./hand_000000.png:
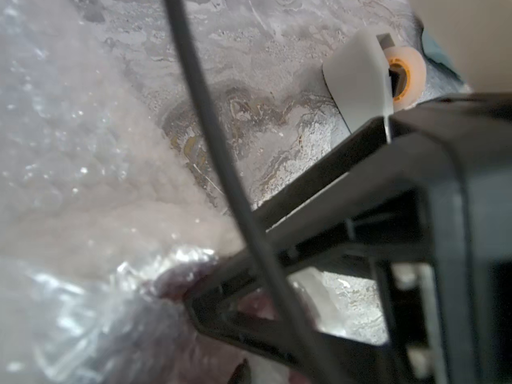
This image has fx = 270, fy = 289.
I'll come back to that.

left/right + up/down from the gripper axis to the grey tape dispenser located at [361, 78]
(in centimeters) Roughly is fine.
6 cm to the right and 8 cm up
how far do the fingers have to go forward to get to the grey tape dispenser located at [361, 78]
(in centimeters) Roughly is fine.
About 19 cm
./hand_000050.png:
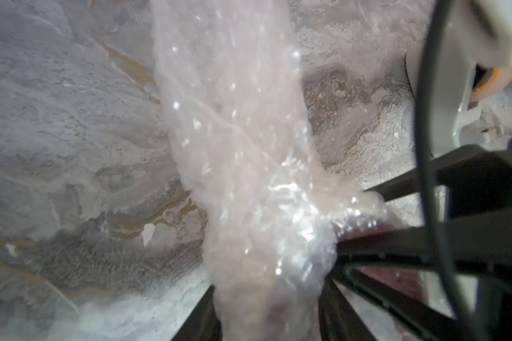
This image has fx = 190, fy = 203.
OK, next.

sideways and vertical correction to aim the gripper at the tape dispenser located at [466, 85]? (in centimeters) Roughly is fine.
18 cm to the right and 7 cm up
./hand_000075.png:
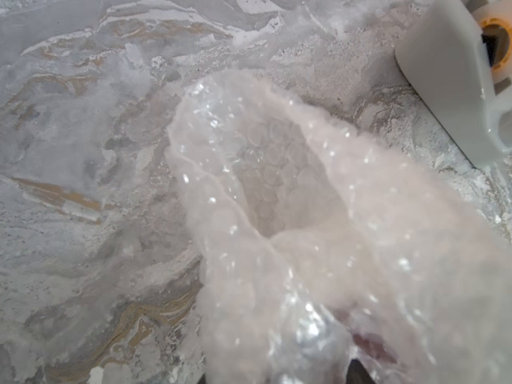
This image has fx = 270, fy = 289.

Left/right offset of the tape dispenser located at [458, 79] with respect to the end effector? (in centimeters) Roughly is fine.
12 cm to the right
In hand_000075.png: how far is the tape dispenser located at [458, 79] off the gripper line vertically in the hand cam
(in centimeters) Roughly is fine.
8 cm up
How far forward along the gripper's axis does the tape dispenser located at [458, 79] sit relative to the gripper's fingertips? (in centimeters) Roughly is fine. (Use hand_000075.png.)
About 15 cm
